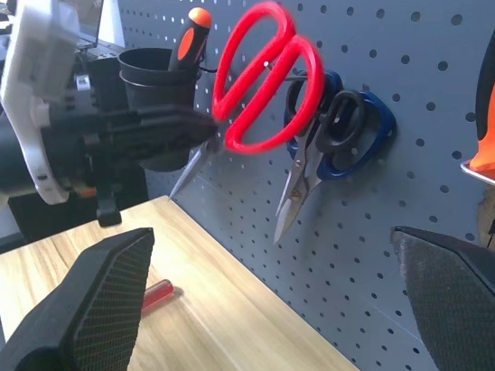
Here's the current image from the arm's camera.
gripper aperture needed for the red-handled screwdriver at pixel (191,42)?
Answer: 0.027m
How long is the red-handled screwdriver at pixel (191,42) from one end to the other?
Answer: 0.060m
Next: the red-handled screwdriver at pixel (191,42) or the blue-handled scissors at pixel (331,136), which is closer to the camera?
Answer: the blue-handled scissors
